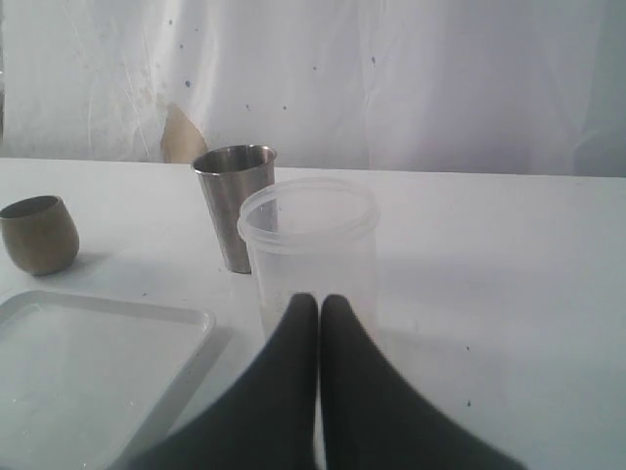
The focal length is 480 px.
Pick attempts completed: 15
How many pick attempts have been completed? 15 pick attempts have been completed.
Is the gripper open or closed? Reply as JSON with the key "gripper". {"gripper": "closed"}
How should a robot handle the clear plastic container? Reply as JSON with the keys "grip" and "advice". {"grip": "gentle", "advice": "Hold it lightly by the sides or rim and keep it upright, since thin plastic can flex if squeezed."}
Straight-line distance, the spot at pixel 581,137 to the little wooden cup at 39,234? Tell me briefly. Straight line: 731 millimetres.
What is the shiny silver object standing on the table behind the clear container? A metal cup
